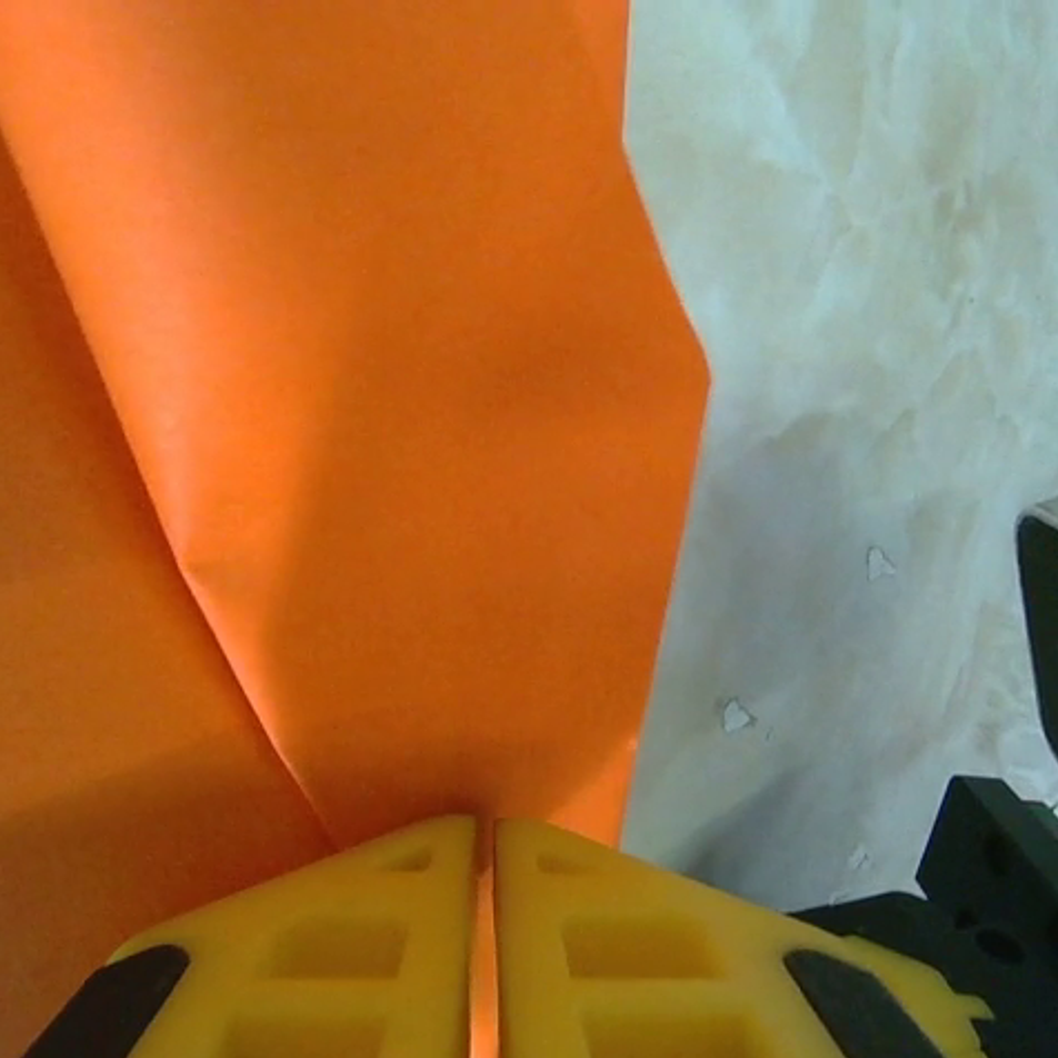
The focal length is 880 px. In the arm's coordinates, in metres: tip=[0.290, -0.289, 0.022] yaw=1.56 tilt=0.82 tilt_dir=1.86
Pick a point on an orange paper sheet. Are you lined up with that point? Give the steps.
Orange paper sheet: at (338, 401)
Spot straight below the gripper: (439, 832)
Error right in the image ≈ -0.016 m
Error up in the image ≈ 0.049 m
Image right, in the arm's axes = (cos(yaw), sin(yaw)) = (cos(1.56), sin(1.56)) = (0.011, 1.000)
Image up, in the arm's axes = (-sin(yaw), cos(yaw)) = (-1.000, 0.011)
Move = error right × image right + error up × image up = -0.016 × (0.011, 1.000) + 0.049 × (-1.000, 0.011) = (-0.049, -0.015) m
New position = tip + move = (0.290, -0.289) + (-0.049, -0.015) = (0.241, -0.304) m
Distance to move = √((-0.049)² + (-0.015)²) = 0.051 m
Lined up (within 0.02 m)? 0.051 ≥ 0.02, so no
